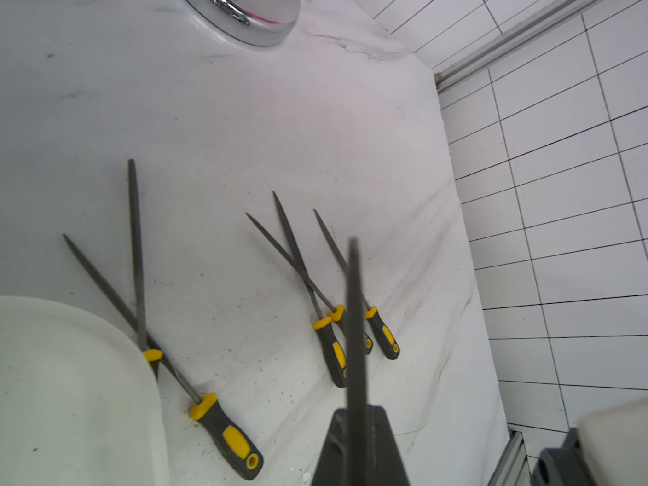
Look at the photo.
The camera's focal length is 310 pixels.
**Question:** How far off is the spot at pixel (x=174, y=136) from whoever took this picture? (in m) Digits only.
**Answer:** 0.233

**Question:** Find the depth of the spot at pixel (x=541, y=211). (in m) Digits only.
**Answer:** 0.571

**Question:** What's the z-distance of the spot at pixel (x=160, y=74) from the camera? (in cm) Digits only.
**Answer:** 23.5

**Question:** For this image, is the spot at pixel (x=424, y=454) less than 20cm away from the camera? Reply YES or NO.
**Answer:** NO

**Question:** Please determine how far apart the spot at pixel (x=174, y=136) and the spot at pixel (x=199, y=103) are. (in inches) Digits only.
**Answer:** 1.5

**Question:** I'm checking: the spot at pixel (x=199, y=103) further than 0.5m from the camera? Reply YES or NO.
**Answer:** NO

